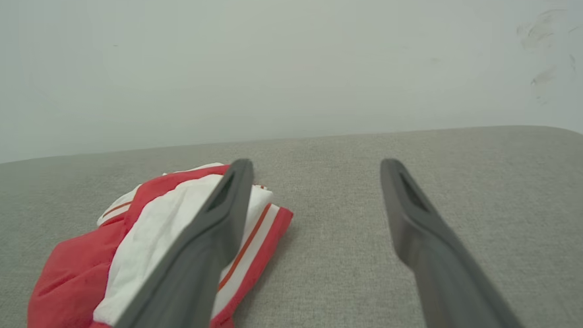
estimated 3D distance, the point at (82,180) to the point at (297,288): 389mm
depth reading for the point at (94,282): 225mm
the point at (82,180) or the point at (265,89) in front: the point at (82,180)
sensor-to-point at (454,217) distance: 297mm
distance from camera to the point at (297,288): 256mm
